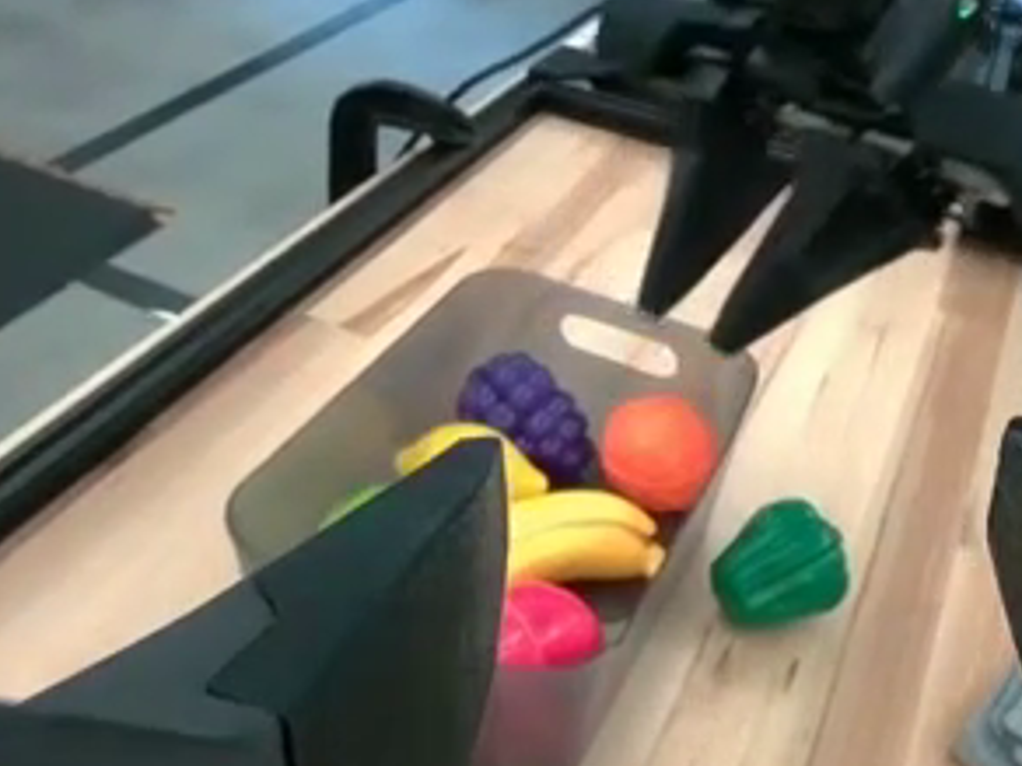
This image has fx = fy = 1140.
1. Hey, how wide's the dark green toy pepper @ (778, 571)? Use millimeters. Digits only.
53
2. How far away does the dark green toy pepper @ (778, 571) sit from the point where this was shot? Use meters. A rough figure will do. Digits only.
0.45
